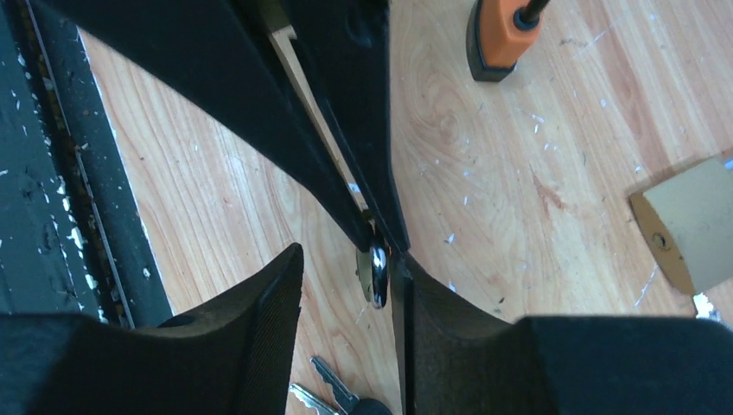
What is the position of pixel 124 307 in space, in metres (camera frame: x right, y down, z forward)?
(-0.123, 0.053, 0.191)

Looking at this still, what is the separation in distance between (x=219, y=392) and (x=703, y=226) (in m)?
0.22

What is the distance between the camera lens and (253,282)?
0.334ft

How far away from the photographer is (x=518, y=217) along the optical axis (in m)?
0.19

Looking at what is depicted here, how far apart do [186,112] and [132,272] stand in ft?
0.29

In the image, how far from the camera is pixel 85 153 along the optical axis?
19.4 centimetres

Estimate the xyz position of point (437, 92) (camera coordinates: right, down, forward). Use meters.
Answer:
(0.040, -0.059, 0.196)

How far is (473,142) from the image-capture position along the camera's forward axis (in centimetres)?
19.5

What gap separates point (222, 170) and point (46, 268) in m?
0.10

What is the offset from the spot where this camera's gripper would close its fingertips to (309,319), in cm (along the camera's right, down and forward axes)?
(-2.1, 3.8, 3.8)

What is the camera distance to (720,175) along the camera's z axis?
0.18m

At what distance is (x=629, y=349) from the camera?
3.2 cm

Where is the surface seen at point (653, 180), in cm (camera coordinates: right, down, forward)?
(15.6, -1.3, 19.7)

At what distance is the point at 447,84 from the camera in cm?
19.6

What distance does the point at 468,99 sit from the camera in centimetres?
19.6

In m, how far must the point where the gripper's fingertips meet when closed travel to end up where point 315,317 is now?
0.06

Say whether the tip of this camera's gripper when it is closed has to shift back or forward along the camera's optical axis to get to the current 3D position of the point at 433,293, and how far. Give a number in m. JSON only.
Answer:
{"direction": "back", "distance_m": 0.056}

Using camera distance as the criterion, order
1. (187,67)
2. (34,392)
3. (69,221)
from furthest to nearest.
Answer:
(69,221), (187,67), (34,392)

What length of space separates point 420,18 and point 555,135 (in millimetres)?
95

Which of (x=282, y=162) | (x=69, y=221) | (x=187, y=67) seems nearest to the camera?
(x=187, y=67)

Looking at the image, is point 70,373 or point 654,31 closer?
point 70,373

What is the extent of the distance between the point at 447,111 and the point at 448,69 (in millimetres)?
23

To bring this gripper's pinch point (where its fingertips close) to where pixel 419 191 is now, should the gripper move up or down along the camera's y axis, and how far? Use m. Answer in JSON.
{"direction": "up", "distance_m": 0.027}

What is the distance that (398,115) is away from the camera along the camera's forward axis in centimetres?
19.5

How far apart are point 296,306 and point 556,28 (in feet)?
0.65

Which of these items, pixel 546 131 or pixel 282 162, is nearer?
pixel 282 162

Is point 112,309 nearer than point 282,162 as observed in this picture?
No
